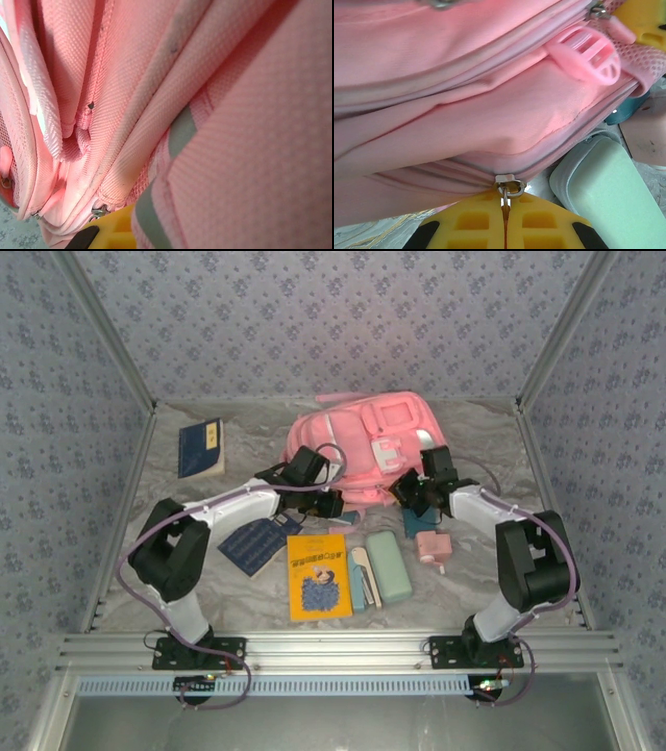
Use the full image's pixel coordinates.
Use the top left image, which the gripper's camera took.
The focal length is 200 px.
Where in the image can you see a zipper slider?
(98, 211)

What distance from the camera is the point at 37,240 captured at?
2.077 feet

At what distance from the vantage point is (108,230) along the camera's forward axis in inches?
2.40

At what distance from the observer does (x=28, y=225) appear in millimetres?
636

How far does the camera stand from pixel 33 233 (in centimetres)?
63.5
